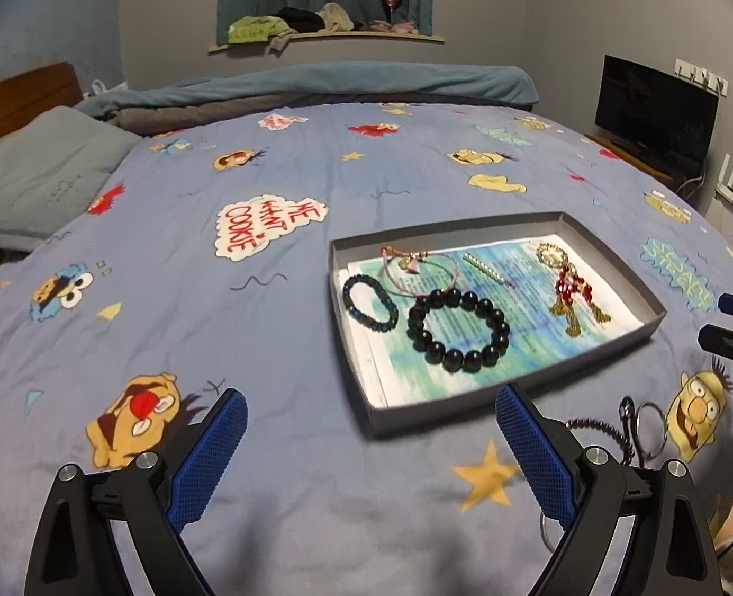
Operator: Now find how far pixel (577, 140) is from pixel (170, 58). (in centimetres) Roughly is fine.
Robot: about 233 centimetres
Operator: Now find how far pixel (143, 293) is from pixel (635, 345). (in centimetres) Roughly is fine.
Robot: about 51 centimetres
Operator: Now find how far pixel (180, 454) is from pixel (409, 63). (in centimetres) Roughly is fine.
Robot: about 136 centimetres
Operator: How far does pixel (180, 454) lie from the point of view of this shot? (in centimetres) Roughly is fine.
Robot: about 7 centimetres
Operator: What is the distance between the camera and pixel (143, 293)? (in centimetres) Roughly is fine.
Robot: about 30 centimetres
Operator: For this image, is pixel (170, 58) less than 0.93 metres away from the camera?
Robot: no
